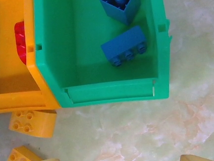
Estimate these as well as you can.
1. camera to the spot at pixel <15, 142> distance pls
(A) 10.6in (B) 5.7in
(A)
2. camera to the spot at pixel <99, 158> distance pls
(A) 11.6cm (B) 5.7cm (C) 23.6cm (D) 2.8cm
(C)
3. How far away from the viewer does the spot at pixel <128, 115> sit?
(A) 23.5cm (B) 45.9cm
(A)
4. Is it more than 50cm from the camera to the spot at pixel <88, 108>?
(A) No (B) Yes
(A)
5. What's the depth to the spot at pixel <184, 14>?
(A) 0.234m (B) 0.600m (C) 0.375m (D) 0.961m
(A)
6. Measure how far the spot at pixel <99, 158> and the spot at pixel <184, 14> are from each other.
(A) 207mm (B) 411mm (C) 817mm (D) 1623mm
(A)
